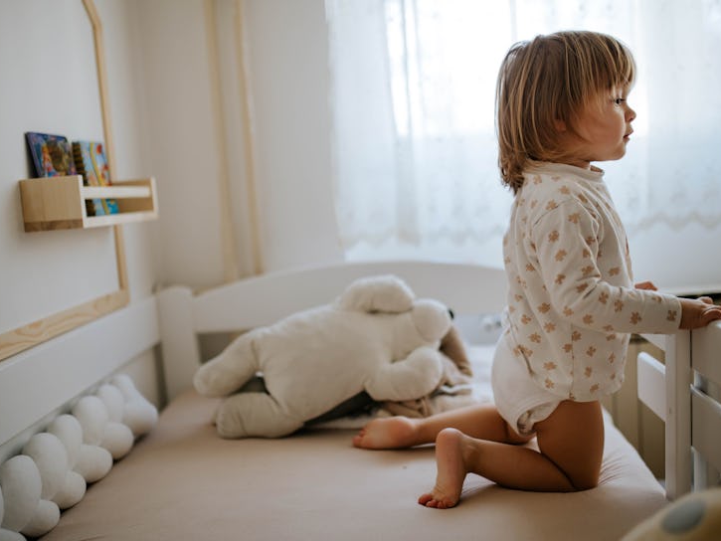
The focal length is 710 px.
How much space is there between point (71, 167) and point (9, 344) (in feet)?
1.49

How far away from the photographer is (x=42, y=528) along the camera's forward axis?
1233 millimetres

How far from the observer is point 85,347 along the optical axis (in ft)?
5.23

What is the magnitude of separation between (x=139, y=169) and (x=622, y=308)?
5.03ft

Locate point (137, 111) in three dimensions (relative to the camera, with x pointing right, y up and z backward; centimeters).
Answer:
(-68, 48, -214)

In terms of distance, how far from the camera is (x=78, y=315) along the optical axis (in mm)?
1622

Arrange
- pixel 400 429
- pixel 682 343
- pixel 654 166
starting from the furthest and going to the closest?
pixel 654 166
pixel 400 429
pixel 682 343

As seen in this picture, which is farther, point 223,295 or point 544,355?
point 223,295

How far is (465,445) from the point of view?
1.24 m

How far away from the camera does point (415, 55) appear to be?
2.01 m

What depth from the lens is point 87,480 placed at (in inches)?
56.5

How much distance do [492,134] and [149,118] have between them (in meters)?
1.06

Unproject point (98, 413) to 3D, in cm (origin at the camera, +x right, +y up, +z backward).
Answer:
(-57, -31, -153)

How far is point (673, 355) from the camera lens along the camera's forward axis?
1170 millimetres

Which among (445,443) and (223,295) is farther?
(223,295)

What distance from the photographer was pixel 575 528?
3.56ft

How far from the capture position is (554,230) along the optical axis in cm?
113

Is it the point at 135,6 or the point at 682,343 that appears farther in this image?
the point at 135,6

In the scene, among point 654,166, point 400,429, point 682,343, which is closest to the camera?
point 682,343

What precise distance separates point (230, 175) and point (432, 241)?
2.19ft

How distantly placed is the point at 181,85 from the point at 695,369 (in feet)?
5.54

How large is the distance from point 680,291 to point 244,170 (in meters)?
1.36

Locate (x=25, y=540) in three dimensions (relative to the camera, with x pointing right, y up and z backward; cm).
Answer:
(-57, -46, -120)
